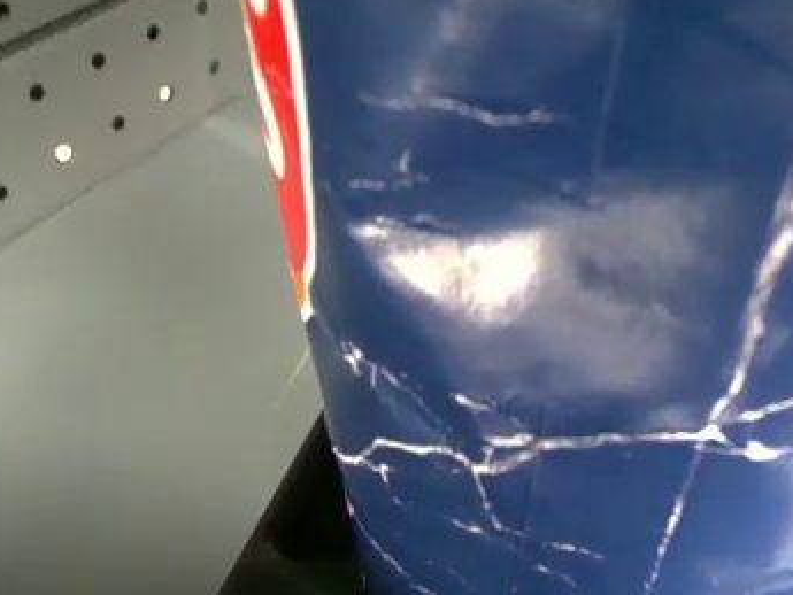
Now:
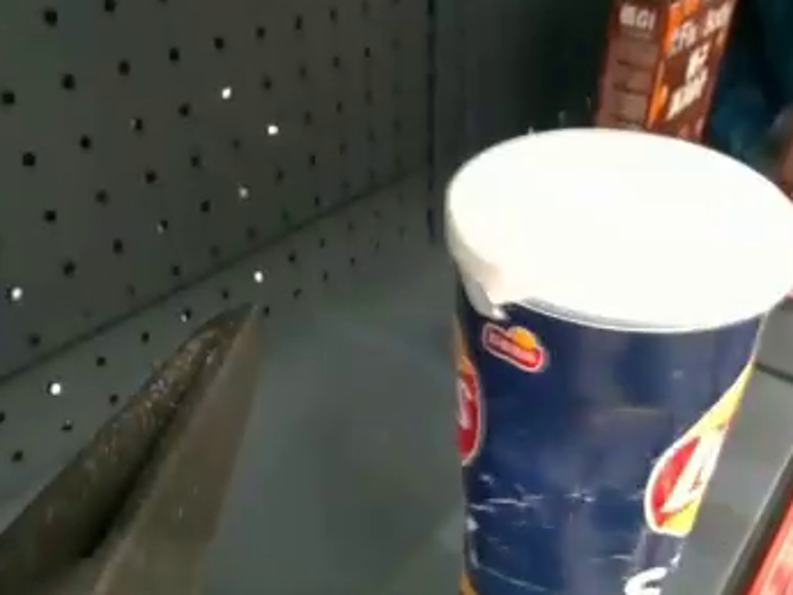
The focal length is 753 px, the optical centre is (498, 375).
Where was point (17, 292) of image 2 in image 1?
out of view
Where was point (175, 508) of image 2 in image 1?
on the gripper
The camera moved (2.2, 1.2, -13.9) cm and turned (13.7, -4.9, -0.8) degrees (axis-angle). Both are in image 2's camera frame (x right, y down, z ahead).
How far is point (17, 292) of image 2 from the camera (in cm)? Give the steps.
Match in image 1: out of view, so can't triangulate
Depth: about 31.0 cm
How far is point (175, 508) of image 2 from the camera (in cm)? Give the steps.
Match in image 1: it moves with the camera, so can't triangulate
Depth: about 9.2 cm
